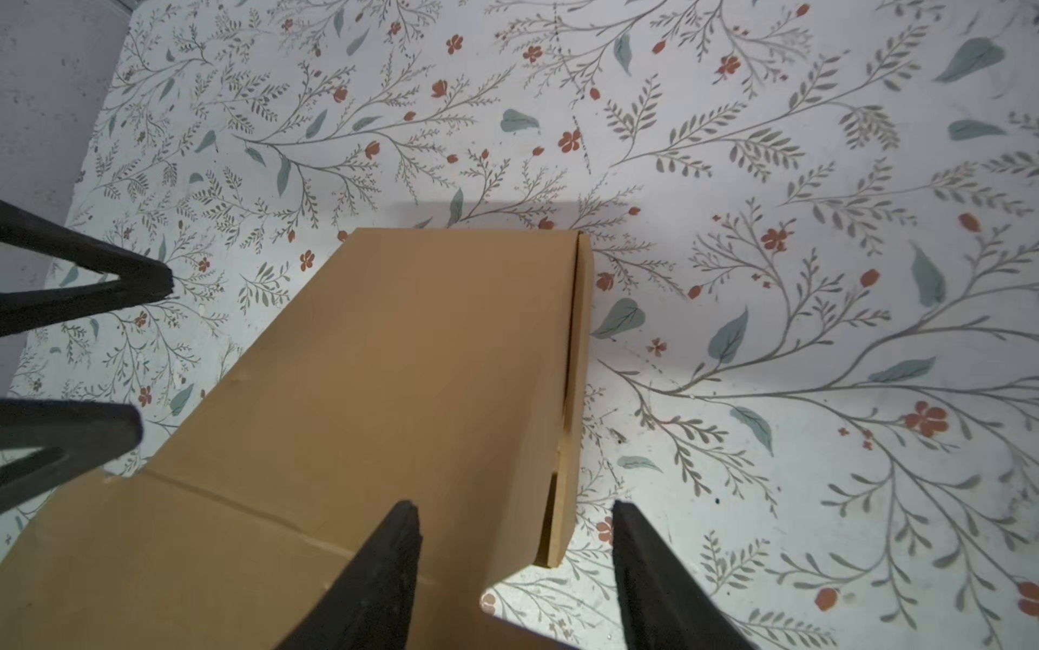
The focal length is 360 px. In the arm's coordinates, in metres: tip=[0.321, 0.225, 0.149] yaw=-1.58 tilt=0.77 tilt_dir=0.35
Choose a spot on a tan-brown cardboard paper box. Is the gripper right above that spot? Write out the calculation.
Tan-brown cardboard paper box: pixel (409, 384)
Going straight down, the gripper lands at: (585, 468)
Error right in the picture ≈ -0.057 m
Error up in the picture ≈ 0.037 m
Picture right, in the arm's axes = (cos(yaw), sin(yaw)) = (cos(-1.58), sin(-1.58)) = (-0.009, -1.000)
Picture up, in the arm's axes = (-sin(yaw), cos(yaw)) = (1.000, -0.009)
Move = error right * picture right + error up * picture up = -0.057 * (-0.009, -1.000) + 0.037 * (1.000, -0.009) = (0.038, 0.057) m
New position = tip + move = (0.321, 0.225) + (0.038, 0.057) = (0.359, 0.282) m
Distance to move = sqrt(0.038^2 + 0.057^2) = 0.069 m
Lined up (within 0.02 m)? 0.069 >= 0.02, so no
